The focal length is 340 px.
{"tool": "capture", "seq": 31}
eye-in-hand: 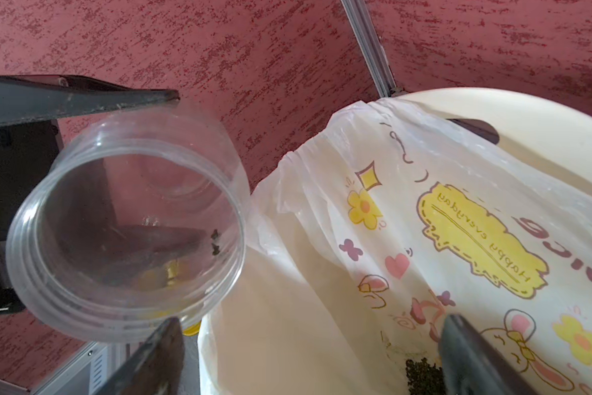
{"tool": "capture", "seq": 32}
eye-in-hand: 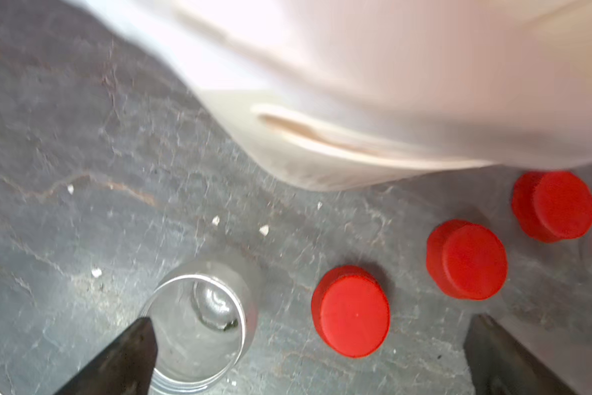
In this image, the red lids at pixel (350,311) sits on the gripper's right.
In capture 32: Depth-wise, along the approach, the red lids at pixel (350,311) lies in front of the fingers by 14.5cm.
